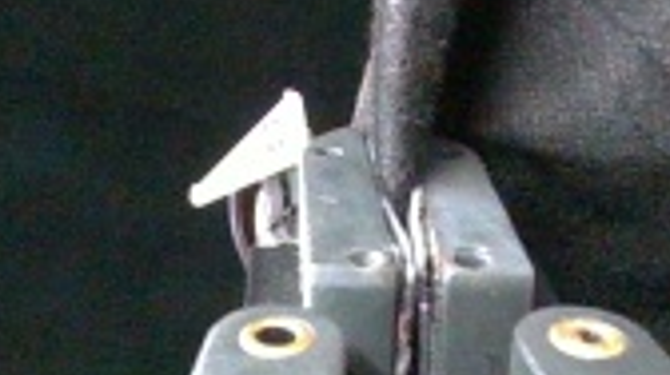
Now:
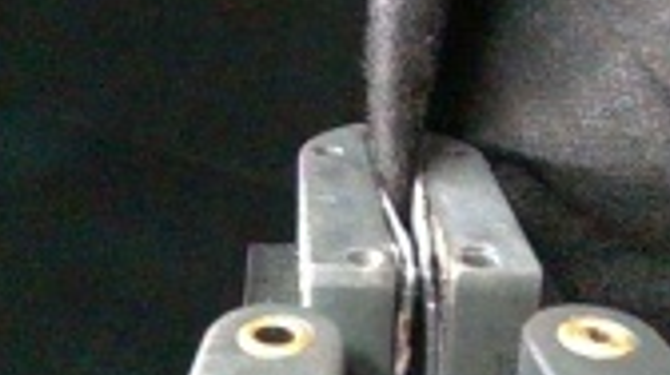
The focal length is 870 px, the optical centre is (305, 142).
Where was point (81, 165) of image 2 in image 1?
[35, 104]
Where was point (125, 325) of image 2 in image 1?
[84, 254]
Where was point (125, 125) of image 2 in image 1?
[74, 65]
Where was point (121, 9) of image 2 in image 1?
out of view
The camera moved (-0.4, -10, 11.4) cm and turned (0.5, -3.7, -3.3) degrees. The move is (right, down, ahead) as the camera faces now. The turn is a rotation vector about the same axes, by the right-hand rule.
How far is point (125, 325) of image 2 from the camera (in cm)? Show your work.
In image 1: (84, 254)
Lens distortion: small
Without the rotation = (84, 254) rotated by (-0.5, 3.7, 3.3) degrees = (137, 249)
Shift in y = 249 - 325 = -76 px
Pixels from centre = 249 - 142 = 107 px
Depth = (focal length * move down - pixels from centre * move ahead) / shift = (870 * (-10) - 107 * 11.4) / (-76) = (-8700 - 1219.8) / (-76) = -9919.8 / (-76) = 130.5 cm
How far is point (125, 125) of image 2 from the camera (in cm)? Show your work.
In image 1: (74, 65)
Lens distortion: small
Without the rotation = (74, 65) rotated by (-0.5, 3.7, 3.3) degrees = (138, 62)
Shift in y = 62 - 125 = -63 px
Pixels from centre = 62 - 142 = -80 px
Depth = (focal length * move down - pixels from centre * move ahead) / shift = (870 * (-10) - (-80) * 11.4) / (-63) = (-8700 - (-912)) / (-63) = -7788 / (-63) = 123.6 cm
